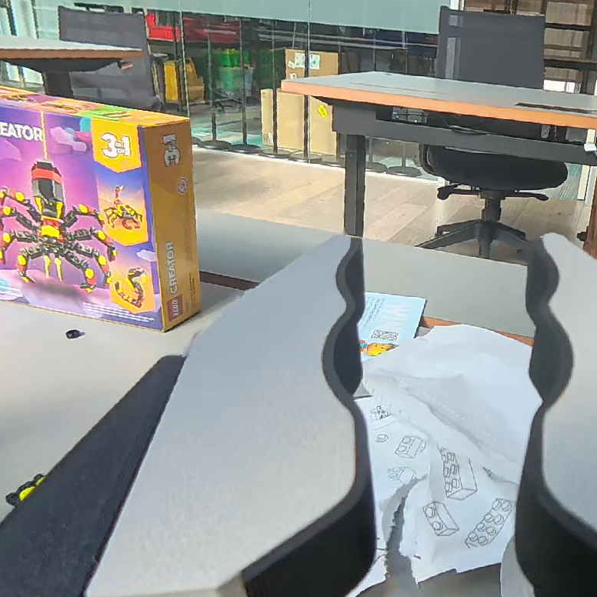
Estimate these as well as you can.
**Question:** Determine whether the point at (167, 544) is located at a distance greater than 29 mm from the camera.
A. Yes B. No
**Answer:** A

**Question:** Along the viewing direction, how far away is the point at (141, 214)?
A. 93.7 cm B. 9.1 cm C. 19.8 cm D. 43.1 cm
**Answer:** D

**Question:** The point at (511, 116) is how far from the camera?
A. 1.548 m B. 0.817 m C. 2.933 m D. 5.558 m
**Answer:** A

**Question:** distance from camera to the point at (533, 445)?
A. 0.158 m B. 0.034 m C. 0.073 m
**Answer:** C

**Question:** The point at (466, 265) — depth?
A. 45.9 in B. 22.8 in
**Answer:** B

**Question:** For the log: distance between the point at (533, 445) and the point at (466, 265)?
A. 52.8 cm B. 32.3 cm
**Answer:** A

